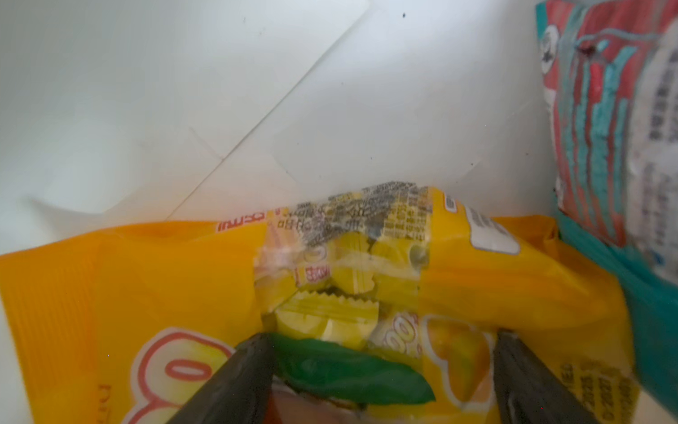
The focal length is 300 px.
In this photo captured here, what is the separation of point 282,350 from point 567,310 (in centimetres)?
8.2

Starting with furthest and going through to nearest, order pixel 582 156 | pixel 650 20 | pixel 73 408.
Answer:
pixel 73 408
pixel 582 156
pixel 650 20

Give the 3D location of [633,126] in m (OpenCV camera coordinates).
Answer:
(0.063, -0.017, 0.055)

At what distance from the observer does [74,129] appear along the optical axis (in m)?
0.11

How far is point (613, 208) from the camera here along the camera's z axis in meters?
0.06

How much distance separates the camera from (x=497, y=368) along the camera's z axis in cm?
9.0

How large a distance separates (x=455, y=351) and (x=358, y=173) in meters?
0.06

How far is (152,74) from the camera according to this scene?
103mm

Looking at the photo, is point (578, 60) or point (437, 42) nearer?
point (578, 60)

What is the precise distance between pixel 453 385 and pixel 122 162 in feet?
0.42

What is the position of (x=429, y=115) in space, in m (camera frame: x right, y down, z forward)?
(0.032, -0.032, 0.099)

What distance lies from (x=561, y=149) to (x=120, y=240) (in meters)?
0.14

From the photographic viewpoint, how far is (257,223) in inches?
4.15

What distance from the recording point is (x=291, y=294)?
0.323 ft

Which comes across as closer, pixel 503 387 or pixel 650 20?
pixel 650 20

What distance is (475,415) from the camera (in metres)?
0.09

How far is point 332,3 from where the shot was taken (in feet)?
0.29

